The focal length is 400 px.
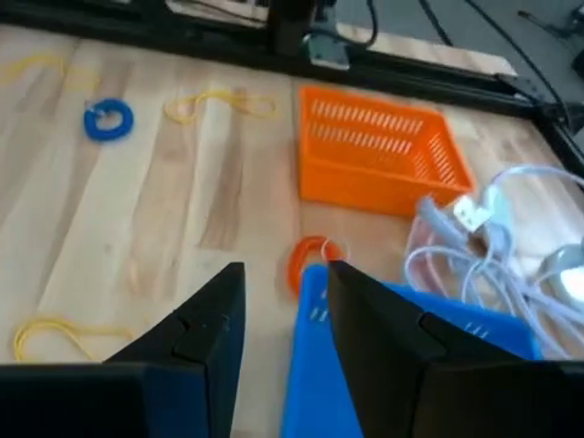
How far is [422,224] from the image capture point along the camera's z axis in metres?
0.337

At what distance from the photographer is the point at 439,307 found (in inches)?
10.44

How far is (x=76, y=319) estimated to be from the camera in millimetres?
248

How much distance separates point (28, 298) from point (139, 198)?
0.112 meters

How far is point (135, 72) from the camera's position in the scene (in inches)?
17.04

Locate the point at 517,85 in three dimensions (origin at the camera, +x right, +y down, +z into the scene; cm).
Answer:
(32.6, -19.4, 60.3)

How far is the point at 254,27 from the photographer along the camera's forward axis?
0.513 meters

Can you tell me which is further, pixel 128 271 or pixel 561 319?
pixel 561 319

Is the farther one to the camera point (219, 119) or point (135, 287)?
point (219, 119)

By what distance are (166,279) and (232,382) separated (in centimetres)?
21.5

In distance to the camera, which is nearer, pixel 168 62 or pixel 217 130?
pixel 217 130

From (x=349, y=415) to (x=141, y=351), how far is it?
0.230 m

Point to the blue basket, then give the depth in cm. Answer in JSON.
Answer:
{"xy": [330, 378], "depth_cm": 26.7}

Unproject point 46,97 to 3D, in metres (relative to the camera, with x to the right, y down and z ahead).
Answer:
(-0.243, -0.120, 0.371)

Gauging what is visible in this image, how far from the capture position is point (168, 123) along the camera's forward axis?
392mm

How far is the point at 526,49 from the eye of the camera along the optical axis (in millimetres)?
3105

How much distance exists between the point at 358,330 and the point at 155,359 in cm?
4.4

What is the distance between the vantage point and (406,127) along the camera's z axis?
430mm
